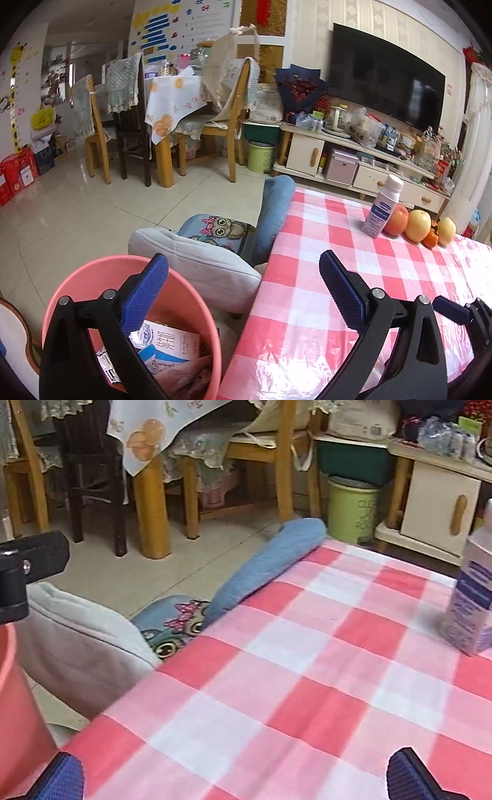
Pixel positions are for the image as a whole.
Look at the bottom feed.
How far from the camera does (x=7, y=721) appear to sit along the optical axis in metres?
0.216

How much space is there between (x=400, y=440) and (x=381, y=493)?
0.235 metres

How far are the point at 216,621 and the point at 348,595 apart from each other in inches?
5.42

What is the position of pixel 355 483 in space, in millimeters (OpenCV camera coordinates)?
(421, -460, 1455)

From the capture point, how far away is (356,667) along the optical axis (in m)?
0.304

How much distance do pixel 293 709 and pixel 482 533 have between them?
0.687 feet

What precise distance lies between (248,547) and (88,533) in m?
0.745

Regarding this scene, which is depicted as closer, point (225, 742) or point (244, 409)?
point (225, 742)

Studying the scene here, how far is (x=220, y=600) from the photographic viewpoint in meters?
0.390

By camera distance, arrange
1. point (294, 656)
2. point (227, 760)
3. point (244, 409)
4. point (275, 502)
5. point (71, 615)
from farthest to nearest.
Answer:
point (275, 502), point (244, 409), point (71, 615), point (294, 656), point (227, 760)

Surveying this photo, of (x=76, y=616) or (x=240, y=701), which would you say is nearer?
(x=240, y=701)

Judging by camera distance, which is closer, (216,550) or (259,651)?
(259,651)

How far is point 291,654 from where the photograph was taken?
0.318m

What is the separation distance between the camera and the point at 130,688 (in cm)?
31.6

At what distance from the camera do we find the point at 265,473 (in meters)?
1.883

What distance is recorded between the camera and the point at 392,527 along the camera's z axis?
1.407 metres

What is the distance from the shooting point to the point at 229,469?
69.90 inches

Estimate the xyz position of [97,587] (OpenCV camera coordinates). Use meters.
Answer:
(-0.514, -0.052, 1.317)

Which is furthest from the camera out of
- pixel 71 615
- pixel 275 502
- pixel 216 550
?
pixel 275 502

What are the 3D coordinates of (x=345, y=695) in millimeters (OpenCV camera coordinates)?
(74, 69, 279)

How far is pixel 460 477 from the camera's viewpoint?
45.16 inches

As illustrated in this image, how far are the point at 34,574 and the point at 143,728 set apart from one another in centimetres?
14.9

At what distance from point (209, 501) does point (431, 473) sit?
0.969 meters
